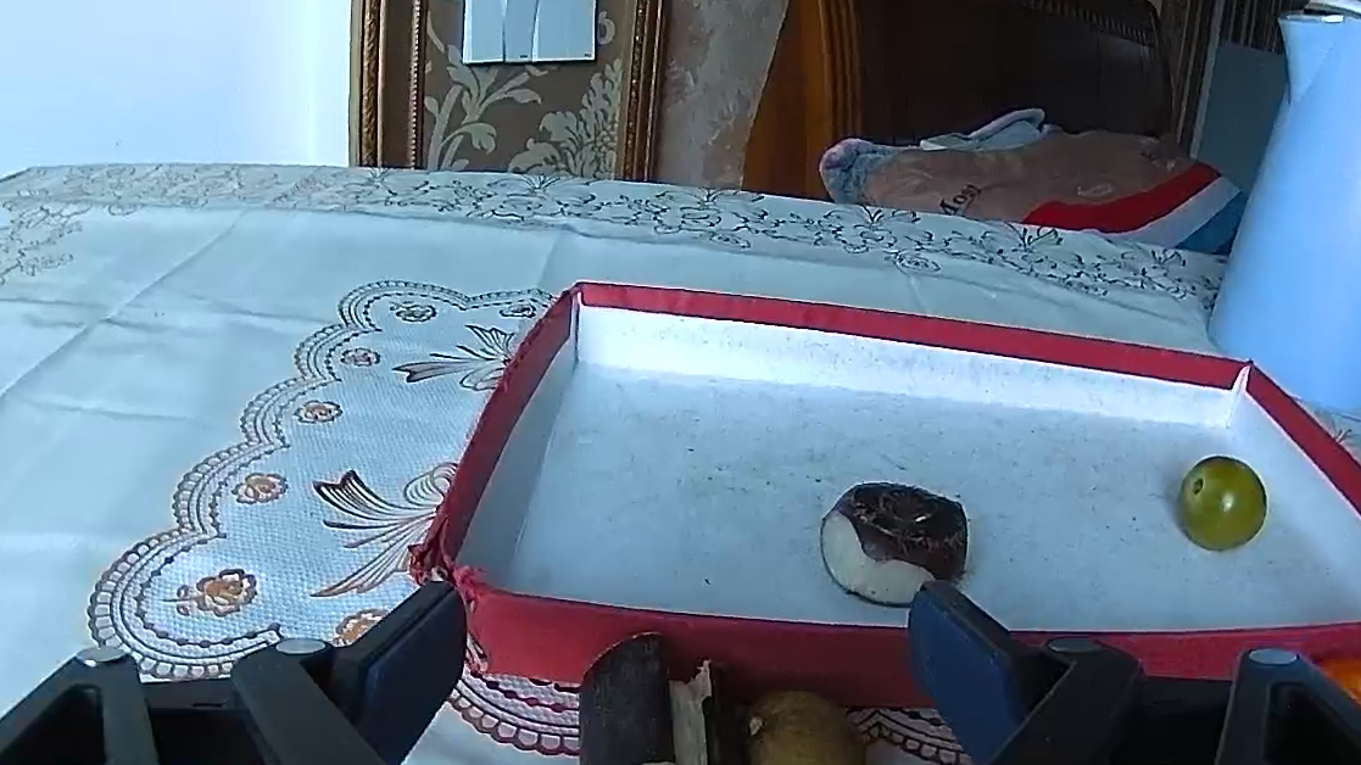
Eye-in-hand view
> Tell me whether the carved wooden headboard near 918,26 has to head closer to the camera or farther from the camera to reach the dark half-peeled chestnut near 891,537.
closer
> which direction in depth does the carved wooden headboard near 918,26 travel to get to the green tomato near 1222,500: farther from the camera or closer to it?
closer
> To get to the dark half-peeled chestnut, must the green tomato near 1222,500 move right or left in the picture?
left
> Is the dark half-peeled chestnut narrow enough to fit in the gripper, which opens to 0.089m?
yes
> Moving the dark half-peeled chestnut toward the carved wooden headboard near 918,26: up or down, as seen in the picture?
up
